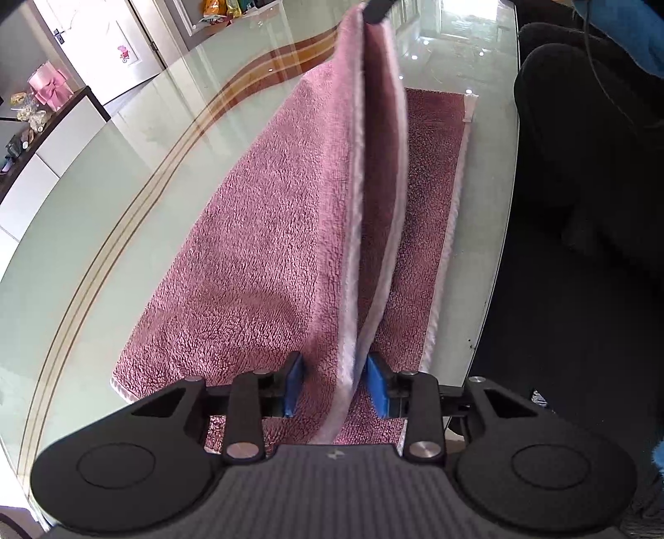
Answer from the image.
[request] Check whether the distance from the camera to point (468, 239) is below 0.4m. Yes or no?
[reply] yes
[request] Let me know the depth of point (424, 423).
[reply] 0.074m
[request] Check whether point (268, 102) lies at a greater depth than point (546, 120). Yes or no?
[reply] yes
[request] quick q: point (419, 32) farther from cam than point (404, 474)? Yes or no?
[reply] yes
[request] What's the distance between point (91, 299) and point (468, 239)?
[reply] 0.342m
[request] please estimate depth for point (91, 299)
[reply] 0.243m
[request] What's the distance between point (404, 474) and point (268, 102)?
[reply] 0.375m
